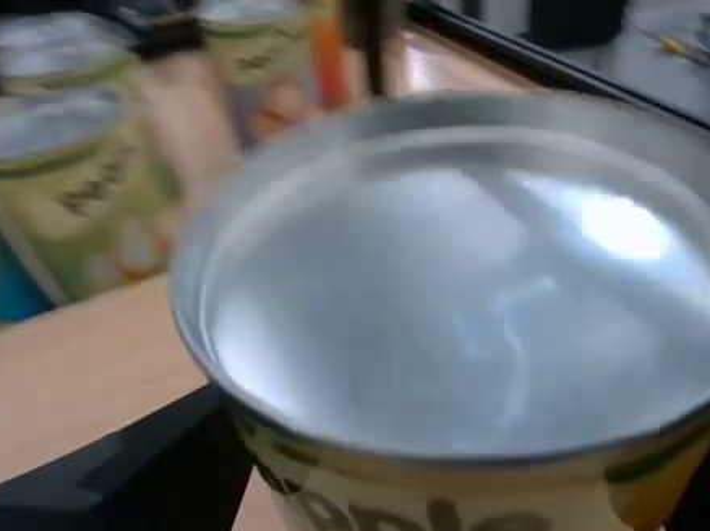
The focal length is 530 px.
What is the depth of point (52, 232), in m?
0.219
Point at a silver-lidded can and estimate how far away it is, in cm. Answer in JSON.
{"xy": [255, 29], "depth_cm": 31.5}
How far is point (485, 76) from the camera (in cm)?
46.5
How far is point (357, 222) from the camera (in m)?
0.095
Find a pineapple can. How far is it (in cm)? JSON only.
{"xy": [81, 196], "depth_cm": 21.5}
